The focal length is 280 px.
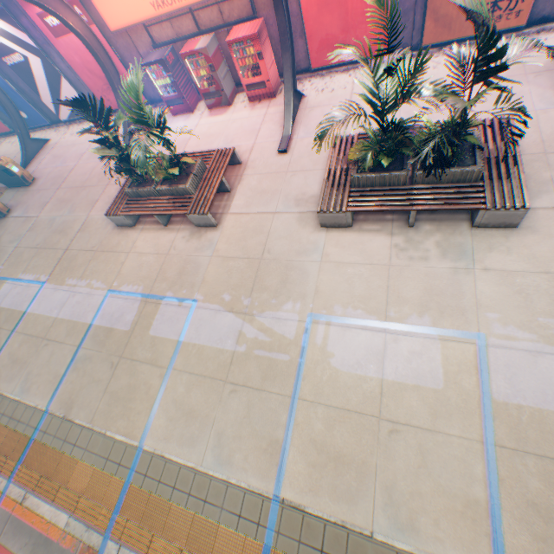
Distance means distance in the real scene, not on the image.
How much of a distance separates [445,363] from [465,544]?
2391mm

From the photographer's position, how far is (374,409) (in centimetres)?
475

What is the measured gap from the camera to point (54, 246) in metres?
10.1

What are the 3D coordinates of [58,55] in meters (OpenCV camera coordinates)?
(-9.45, -9.56, 11.98)

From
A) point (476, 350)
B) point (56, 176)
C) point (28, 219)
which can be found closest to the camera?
point (476, 350)

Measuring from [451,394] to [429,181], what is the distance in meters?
4.14

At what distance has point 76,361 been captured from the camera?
7.20 m

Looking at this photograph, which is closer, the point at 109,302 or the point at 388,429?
the point at 388,429

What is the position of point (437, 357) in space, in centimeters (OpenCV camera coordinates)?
(281, 140, 485)

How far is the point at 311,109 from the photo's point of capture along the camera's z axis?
9.41m

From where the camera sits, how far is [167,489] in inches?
202

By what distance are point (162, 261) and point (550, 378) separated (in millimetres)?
8657

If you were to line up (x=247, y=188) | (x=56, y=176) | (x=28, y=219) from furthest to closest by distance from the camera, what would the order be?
(x=56, y=176) > (x=28, y=219) > (x=247, y=188)

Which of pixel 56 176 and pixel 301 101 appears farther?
pixel 56 176

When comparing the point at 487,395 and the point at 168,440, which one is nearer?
the point at 487,395

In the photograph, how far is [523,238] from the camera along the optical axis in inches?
212

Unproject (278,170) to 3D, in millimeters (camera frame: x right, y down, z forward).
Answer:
(39, -3218, 8406)

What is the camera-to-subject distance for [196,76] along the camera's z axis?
1045cm

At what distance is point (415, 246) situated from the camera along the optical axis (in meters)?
5.95

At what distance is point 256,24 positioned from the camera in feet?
29.6

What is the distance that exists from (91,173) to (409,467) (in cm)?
1456

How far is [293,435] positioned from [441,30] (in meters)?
11.7

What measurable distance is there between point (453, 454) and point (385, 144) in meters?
5.64
